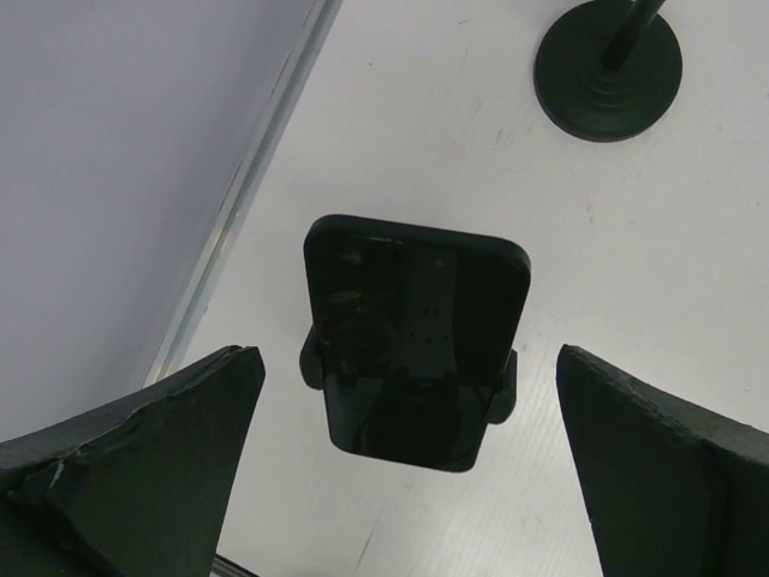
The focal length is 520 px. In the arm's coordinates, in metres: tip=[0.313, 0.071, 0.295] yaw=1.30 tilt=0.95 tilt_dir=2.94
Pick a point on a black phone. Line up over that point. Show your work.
Black phone: at (411, 343)
Spot straight below the gripper: (417, 352)
Gap right in the picture ~ -0.002 m
Gap up in the picture ~ 0.004 m
Picture right, in the arm's axes = (cos(yaw), sin(yaw)) = (cos(1.30), sin(1.30)) = (0.267, 0.964)
Picture up, in the arm's axes = (-sin(yaw), cos(yaw)) = (-0.964, 0.267)
Move = gap right * picture right + gap up * picture up = -0.002 * (0.267, 0.964) + 0.004 * (-0.964, 0.267) = (-0.004, -0.001) m
Goal = tip + move = (0.313, 0.071) + (-0.004, -0.001) = (0.309, 0.070) m
Length of the move = sqrt((-0.004)**2 + (-0.001)**2) = 0.004 m
Already lined up (within 0.02 m)? 0.004 < 0.02, so yes
